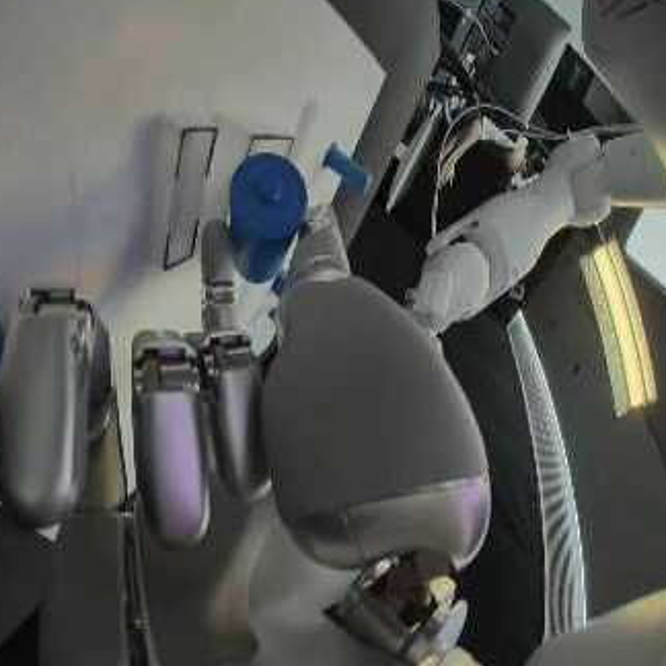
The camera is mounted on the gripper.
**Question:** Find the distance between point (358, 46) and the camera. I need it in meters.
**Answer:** 0.176

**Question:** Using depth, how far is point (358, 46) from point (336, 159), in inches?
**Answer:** 3.2

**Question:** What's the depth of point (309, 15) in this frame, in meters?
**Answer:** 0.110

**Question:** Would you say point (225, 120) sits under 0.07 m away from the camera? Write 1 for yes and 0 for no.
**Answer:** 0

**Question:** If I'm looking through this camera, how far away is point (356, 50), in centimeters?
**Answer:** 17.7

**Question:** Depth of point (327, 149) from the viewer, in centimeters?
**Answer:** 22.2

